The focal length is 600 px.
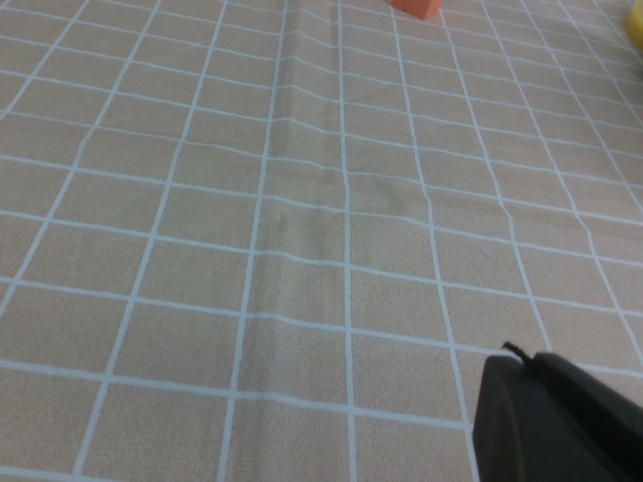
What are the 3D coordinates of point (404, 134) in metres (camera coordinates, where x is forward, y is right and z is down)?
(0.398, 0.054, -0.069)

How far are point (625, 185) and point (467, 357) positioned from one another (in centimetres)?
21.4

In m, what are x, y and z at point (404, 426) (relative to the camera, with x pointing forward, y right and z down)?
(0.237, 0.032, 0.072)

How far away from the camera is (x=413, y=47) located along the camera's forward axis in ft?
1.637

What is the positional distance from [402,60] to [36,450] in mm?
385

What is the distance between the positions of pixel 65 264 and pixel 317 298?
0.112m

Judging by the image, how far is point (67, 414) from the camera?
0.684ft

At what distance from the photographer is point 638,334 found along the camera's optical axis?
1.009ft

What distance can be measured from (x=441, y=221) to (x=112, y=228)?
17.4 centimetres

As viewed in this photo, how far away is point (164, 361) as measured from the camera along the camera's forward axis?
23.3cm

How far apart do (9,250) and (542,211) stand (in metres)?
0.290

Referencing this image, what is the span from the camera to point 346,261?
0.298 m

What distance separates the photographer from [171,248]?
0.910 feet

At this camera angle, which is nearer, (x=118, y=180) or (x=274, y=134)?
(x=118, y=180)

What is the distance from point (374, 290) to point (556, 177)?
0.594ft

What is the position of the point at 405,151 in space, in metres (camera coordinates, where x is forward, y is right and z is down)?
(0.383, 0.052, -0.056)

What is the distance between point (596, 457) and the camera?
87mm

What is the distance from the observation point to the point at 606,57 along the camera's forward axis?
1.886 feet

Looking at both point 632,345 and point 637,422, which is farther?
point 632,345

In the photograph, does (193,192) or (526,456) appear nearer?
(526,456)

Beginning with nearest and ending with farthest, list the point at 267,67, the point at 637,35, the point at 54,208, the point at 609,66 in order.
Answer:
the point at 54,208 < the point at 267,67 < the point at 609,66 < the point at 637,35

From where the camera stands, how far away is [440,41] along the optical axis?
1.705ft

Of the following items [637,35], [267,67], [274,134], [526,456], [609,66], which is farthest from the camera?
[637,35]
